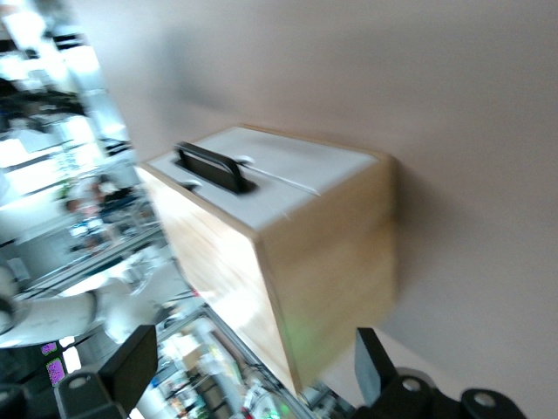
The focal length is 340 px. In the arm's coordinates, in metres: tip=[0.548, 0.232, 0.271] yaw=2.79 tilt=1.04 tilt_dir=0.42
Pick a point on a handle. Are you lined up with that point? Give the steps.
Handle: pixel (215, 168)
Spot straight below the gripper: (505, 143)
Offset right in the image: about -0.241 m
Offset up in the image: about -0.089 m
Image right, in the arm's axes = (cos(yaw), sin(yaw)) = (cos(2.79), sin(2.79)) = (-0.939, 0.344)
Image up, in the arm's axes = (-sin(yaw), cos(yaw)) = (-0.344, -0.939)
Move = offset right * image right + offset up * image up = -0.241 * (-0.939, 0.344) + (-0.089) * (-0.344, -0.939) = (0.257, 0.001) m
Target = tip + move = (0.548, 0.232) + (0.257, 0.001) = (0.805, 0.233) m
Length of the move = sqrt(0.257^2 + 0.001^2) = 0.257 m
Lined up (within 0.02 m)? 0.257 >= 0.02, so no
